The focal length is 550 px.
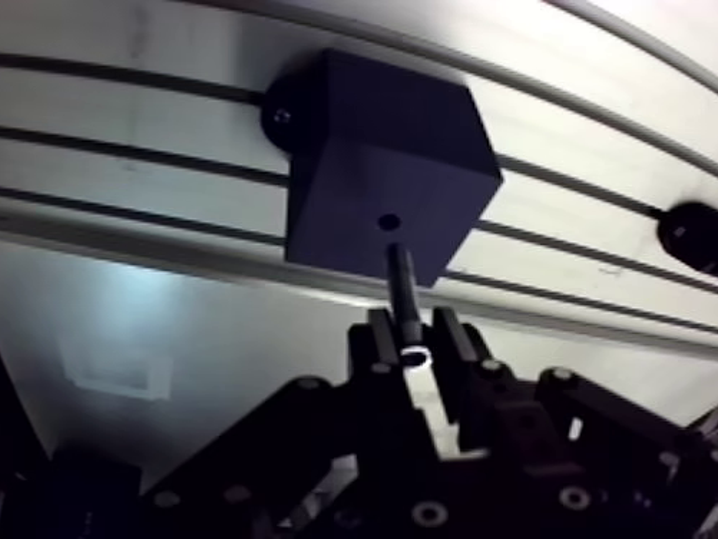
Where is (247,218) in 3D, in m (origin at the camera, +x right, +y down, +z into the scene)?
(-0.067, -0.031, 0.324)

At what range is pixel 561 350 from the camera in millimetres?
432

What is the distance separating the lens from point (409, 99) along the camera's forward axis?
23.3 cm

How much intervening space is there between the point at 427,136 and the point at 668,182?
0.19 meters

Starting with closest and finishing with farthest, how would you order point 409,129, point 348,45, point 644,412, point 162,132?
point 644,412 < point 409,129 < point 348,45 < point 162,132

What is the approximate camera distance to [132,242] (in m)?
0.33

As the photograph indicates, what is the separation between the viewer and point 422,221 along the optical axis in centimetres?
23.2

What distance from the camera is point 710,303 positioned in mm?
419

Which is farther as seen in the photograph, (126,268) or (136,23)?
(126,268)

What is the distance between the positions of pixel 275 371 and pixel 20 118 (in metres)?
0.28

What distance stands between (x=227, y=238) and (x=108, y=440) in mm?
369

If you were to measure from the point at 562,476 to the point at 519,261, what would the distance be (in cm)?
28.9

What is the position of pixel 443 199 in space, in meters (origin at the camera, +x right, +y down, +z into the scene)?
(0.035, -0.029, 0.224)

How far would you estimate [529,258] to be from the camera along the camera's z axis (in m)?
0.36

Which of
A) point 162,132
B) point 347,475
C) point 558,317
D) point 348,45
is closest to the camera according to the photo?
point 348,45

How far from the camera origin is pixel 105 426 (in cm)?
52.9

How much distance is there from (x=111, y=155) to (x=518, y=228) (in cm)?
25.3

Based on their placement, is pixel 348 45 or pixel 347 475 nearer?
pixel 348 45

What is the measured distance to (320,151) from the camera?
205 millimetres

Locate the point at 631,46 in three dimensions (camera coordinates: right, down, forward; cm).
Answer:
(14.0, -11.2, 23.9)

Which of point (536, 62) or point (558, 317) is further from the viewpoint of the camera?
point (558, 317)

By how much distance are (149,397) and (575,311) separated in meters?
0.38

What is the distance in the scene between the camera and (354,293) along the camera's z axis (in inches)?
14.62
